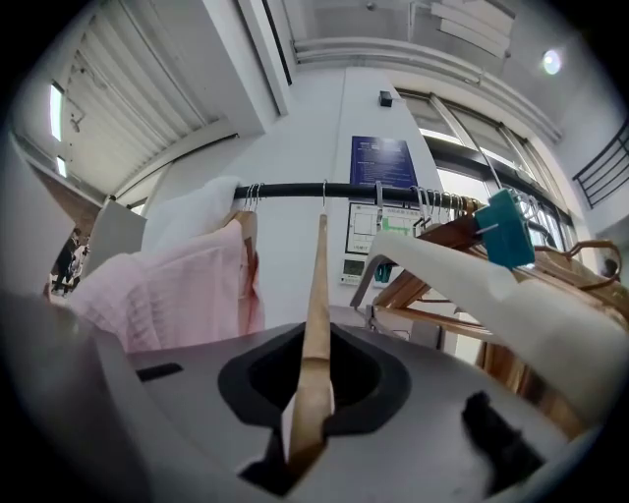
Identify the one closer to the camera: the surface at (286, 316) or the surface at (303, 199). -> surface at (286, 316)
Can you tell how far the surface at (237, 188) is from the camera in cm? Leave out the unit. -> 27.4
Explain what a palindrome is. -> A palindrome is a word or phrase that reads the same forwards and backwards, such as "level".
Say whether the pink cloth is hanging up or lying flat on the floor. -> The pink cloth is hanging up from the rail.
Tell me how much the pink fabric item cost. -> Can't tell its price from a photo.
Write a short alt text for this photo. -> Fisheye view from a gripper facing a clothes rail with hangers and pink fabric in a bright, high-ceilinged room.
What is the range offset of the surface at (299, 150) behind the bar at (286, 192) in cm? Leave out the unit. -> 51.6
